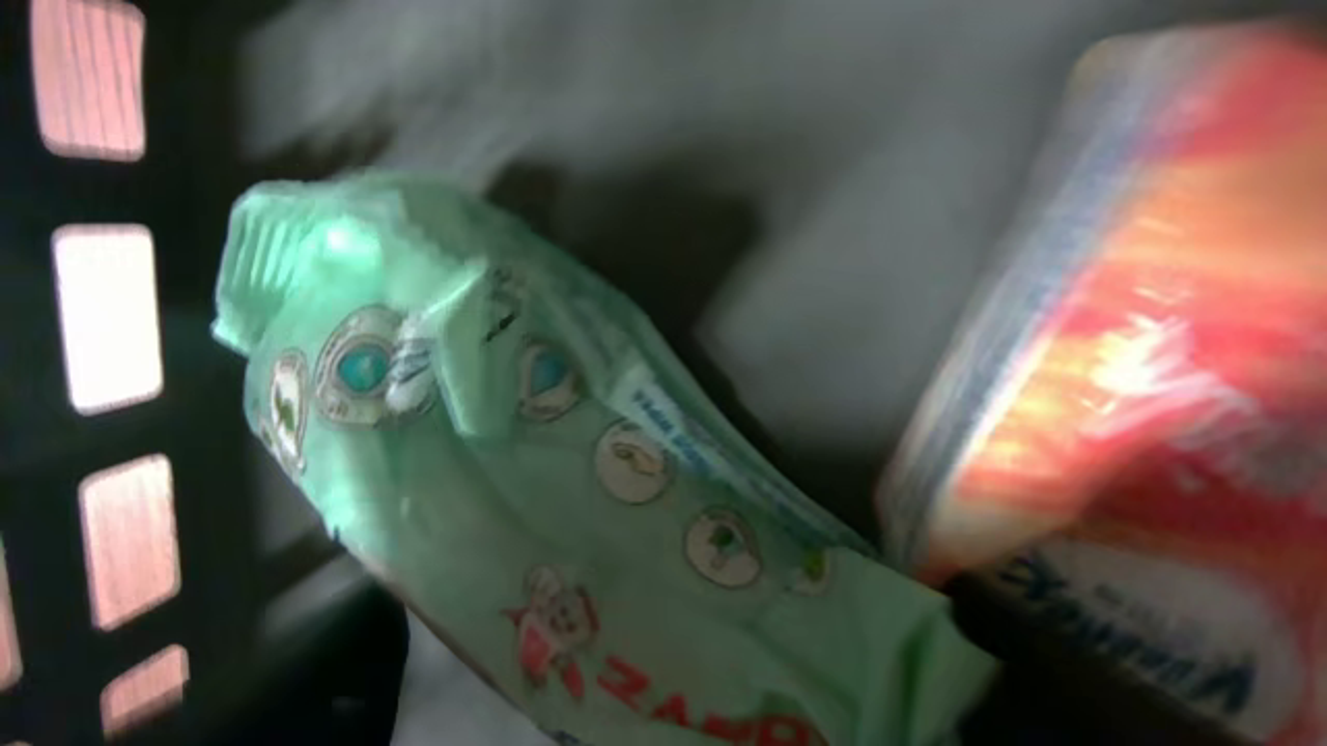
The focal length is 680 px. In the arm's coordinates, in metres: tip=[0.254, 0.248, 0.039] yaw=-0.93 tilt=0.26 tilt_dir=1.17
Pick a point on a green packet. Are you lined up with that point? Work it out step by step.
Green packet: pixel (519, 463)
Going straight down, the gripper lands at: (660, 612)
Offset right in the picture ≈ -0.016 m
Offset up in the picture ≈ 0.026 m
Picture right, in the arm's axes = (cos(yaw), sin(yaw)) = (cos(-0.93), sin(-0.93)) = (0.598, -0.802)
Picture up, in the arm's axes = (-sin(yaw), cos(yaw)) = (0.802, 0.598)
Move = offset right * picture right + offset up * picture up = -0.016 * (0.598, -0.802) + 0.026 * (0.802, 0.598) = (0.011, 0.028) m
New position = tip + move = (0.254, 0.248) + (0.011, 0.028) = (0.265, 0.276) m
Length of the move = sqrt(0.011^2 + 0.028^2) = 0.030 m
Lined up (within 0.02 m)? 0.030 >= 0.02, so no
